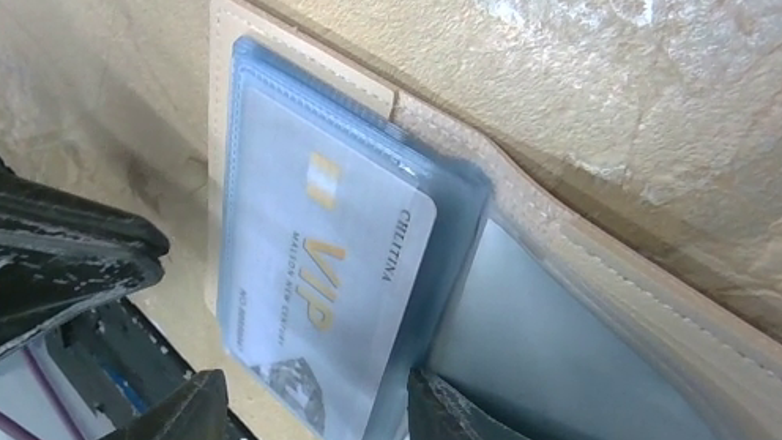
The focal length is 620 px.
> left or right for the beige-tan bifold card holder at <585, 347>
a) left
b) right
b)
